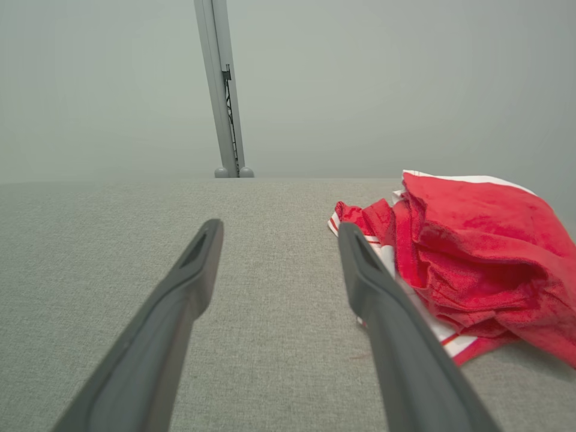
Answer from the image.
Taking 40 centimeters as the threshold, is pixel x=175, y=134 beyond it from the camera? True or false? true
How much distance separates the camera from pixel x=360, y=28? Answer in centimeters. 61.3 centimeters
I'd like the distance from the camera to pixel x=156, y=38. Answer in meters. 0.655 meters
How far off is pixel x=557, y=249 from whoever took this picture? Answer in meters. 0.248 meters
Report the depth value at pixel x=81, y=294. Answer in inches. 11.0 inches
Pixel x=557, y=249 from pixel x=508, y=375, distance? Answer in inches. 4.6 inches
